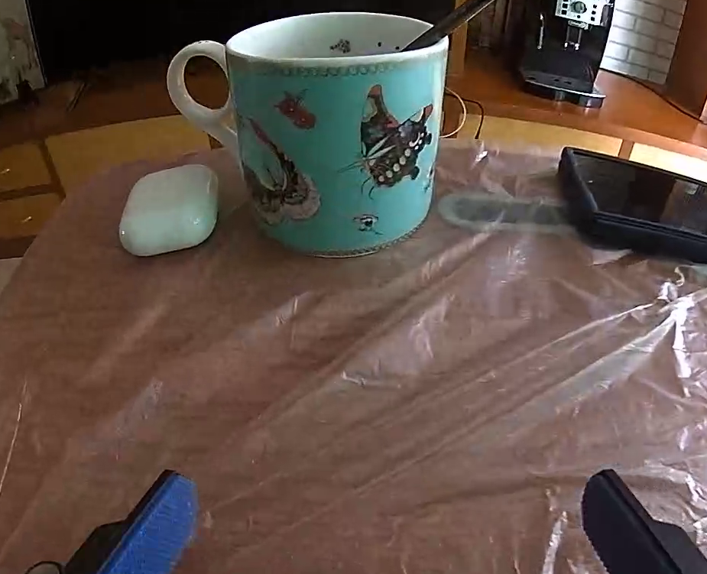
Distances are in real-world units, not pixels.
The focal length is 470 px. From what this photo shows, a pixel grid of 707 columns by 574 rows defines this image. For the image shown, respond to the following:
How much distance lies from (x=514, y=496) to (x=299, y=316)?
0.306 feet

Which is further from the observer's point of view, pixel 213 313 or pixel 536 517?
pixel 213 313

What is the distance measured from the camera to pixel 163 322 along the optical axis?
0.546 feet

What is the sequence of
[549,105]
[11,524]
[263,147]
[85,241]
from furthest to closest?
1. [549,105]
2. [85,241]
3. [263,147]
4. [11,524]

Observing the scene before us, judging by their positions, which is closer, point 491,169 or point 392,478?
point 392,478

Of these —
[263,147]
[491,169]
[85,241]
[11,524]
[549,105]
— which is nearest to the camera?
[11,524]

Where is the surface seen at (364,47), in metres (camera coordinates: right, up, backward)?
(0.003, 0.110, -0.197)

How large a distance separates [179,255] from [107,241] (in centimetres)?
4.7

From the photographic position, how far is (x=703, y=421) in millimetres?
128

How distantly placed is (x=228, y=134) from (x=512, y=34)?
127.2 cm

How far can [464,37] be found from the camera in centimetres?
105.1

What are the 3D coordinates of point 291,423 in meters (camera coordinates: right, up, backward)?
(-0.019, -0.040, -0.135)

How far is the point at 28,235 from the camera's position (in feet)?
4.429

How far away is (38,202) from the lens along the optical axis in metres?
1.247

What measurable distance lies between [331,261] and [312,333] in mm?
37

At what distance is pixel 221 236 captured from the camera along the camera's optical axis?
201mm

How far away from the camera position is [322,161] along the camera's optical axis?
0.163m

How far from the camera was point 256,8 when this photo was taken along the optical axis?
1066mm

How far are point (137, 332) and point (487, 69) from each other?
1.263 meters

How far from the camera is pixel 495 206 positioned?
0.694ft

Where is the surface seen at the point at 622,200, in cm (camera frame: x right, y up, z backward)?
(12.9, 4.6, -20.1)

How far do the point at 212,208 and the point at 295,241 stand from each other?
0.143 feet

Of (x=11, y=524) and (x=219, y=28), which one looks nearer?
(x=11, y=524)
